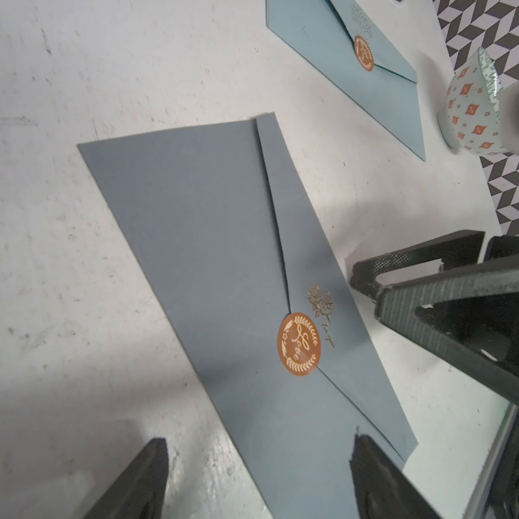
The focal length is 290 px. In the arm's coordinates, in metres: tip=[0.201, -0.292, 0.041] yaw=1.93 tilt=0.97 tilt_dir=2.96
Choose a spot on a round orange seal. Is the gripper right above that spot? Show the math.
Round orange seal: at (300, 348)
Where the gripper would land: (207, 431)
Error right in the picture ≈ 0.053 m
Error up in the picture ≈ 0.033 m
Picture right, in the arm's axes = (cos(yaw), sin(yaw)) = (cos(1.93), sin(1.93)) = (-0.352, 0.936)
Picture up, in the arm's axes = (-sin(yaw), cos(yaw)) = (-0.936, -0.352)
Move = error right × picture right + error up × picture up = 0.053 × (-0.352, 0.936) + 0.033 × (-0.936, -0.352) = (-0.050, 0.038) m
Goal = tip + move = (0.201, -0.292) + (-0.050, 0.038) = (0.151, -0.254) m
Distance to move = √((-0.050)² + 0.038²) = 0.063 m
Lined up (within 0.02 m)? 0.063 ≥ 0.02, so no
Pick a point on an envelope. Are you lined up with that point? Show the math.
Envelope: at (202, 190)
Where the gripper would land: (207, 431)
Error right in the picture ≈ -0.009 m
Error up in the picture ≈ 0.098 m
Picture right, in the arm's axes = (cos(yaw), sin(yaw)) = (cos(1.93), sin(1.93)) = (-0.352, 0.936)
Picture up, in the arm's axes = (-sin(yaw), cos(yaw)) = (-0.936, -0.352)
Move = error right × picture right + error up × picture up = -0.009 × (-0.352, 0.936) + 0.098 × (-0.936, -0.352) = (-0.089, -0.043) m
Goal = tip + move = (0.201, -0.292) + (-0.089, -0.043) = (0.112, -0.335) m
Distance to move = √((-0.089)² + (-0.043)²) = 0.099 m
Lined up (within 0.02 m)? 0.099 ≥ 0.02, so no
